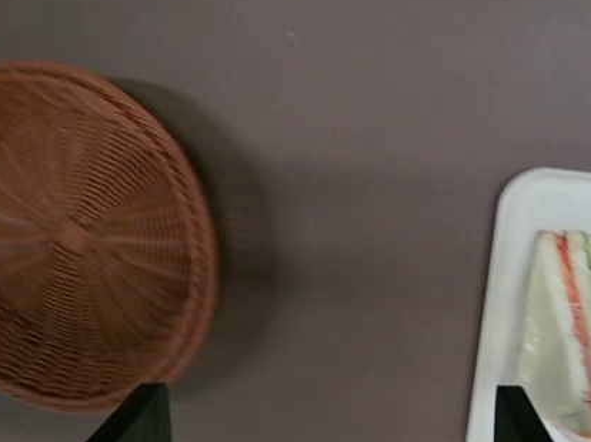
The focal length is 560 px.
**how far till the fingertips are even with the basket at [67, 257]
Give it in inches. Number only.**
12.8

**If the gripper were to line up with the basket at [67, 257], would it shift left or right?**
left

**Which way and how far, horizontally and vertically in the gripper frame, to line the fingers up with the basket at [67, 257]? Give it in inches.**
left: 10.3, down: 1.6

